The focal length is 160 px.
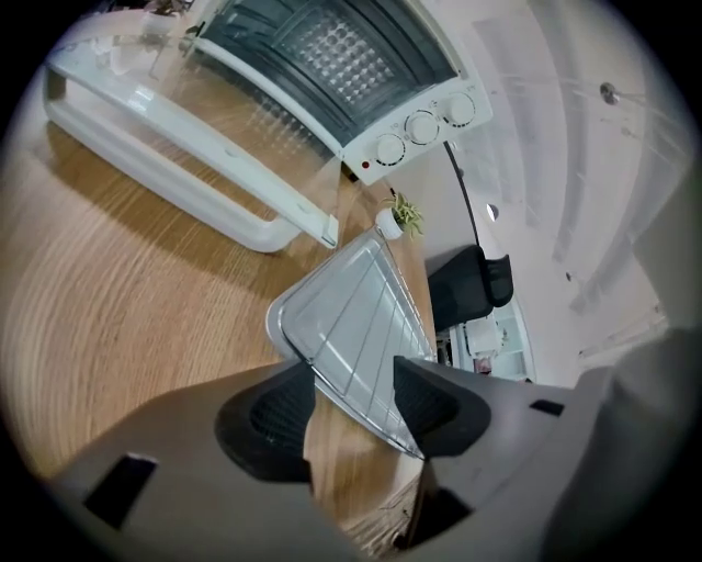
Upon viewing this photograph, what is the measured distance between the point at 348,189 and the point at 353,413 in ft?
1.035

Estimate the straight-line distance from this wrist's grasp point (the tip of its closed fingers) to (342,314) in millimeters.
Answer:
65

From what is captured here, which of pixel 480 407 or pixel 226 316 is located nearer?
pixel 480 407

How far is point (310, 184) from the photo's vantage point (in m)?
0.194

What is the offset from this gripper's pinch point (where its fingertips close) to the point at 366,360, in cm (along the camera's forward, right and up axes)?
(6.7, 0.6, -4.0)

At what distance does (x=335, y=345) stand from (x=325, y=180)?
22.4cm

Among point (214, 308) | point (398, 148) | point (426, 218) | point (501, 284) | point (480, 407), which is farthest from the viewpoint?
point (501, 284)

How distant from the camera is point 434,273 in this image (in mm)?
825

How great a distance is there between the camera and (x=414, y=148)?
215mm

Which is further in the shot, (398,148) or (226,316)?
(398,148)

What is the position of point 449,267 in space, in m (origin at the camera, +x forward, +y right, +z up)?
(0.797, 0.491, 0.059)

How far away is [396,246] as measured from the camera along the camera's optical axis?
1.245 ft

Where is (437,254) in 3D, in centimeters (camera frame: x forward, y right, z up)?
(82.8, 43.8, 13.1)

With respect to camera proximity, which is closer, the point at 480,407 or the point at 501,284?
the point at 480,407

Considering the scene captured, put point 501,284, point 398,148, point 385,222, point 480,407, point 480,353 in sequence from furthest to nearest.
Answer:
1. point 480,353
2. point 501,284
3. point 385,222
4. point 398,148
5. point 480,407

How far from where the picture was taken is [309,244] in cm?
16.3

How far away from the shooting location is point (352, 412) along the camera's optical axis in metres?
0.117

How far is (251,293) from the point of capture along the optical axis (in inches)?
4.10

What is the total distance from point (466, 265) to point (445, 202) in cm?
38.3

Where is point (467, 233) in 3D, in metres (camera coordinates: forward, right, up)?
(0.692, 0.540, 0.217)

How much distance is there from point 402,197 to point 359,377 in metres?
0.292

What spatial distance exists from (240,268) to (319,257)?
8.1 centimetres

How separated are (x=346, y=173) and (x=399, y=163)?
0.104 m

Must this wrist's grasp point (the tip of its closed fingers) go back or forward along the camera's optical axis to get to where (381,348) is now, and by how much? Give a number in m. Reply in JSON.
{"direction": "forward", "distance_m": 0.097}

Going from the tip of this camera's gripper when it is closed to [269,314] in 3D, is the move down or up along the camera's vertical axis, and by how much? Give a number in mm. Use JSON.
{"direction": "up", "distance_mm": 32}

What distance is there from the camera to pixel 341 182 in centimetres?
26.4

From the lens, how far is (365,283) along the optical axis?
222 millimetres
